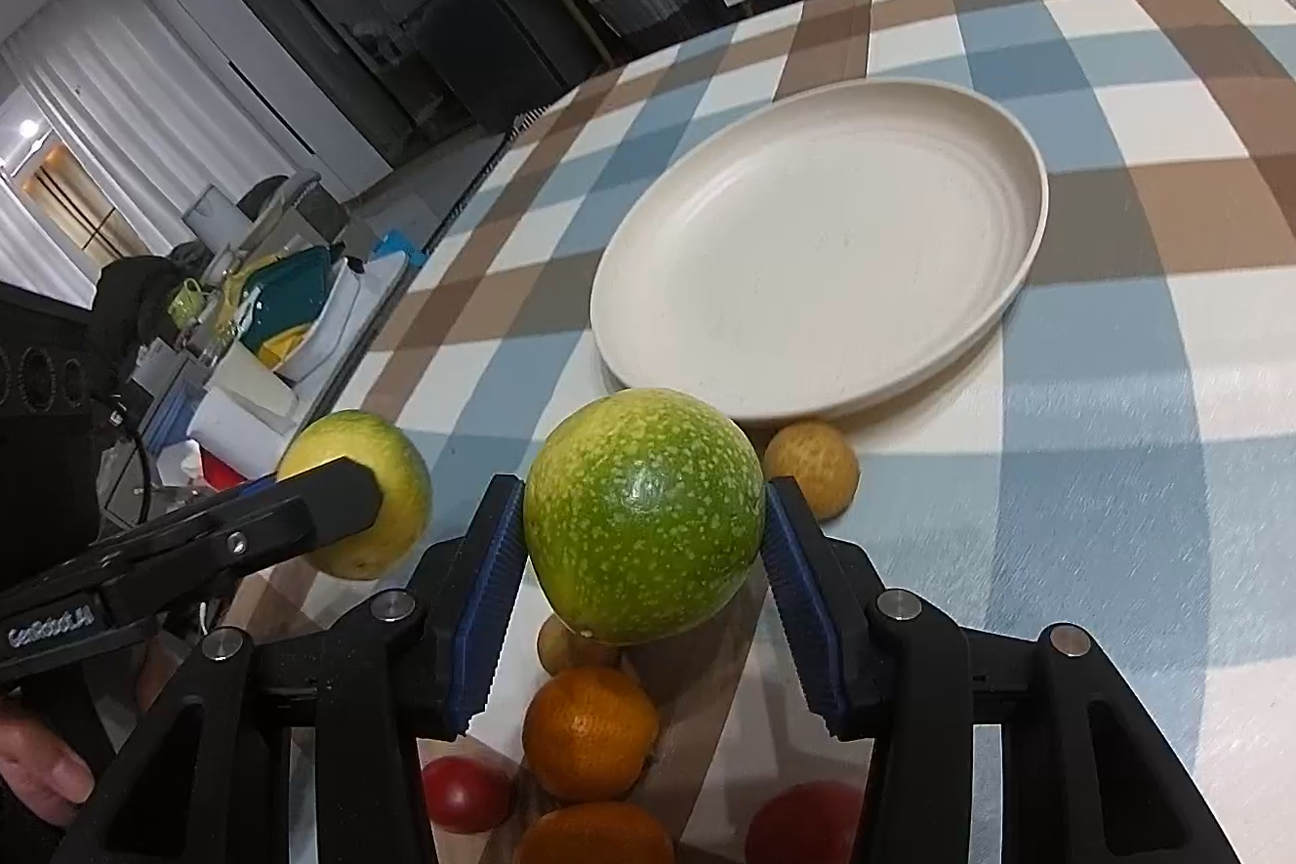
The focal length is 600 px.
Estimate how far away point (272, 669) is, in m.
0.063
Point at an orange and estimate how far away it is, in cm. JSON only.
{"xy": [590, 728], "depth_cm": 12.8}
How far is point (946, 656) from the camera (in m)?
0.062
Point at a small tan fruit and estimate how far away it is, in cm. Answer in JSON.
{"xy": [812, 451], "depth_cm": 16.0}
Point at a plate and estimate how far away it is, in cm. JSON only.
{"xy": [856, 230], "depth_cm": 23.9}
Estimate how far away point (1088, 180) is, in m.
0.187
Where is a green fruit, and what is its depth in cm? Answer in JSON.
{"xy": [644, 513], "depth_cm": 9.6}
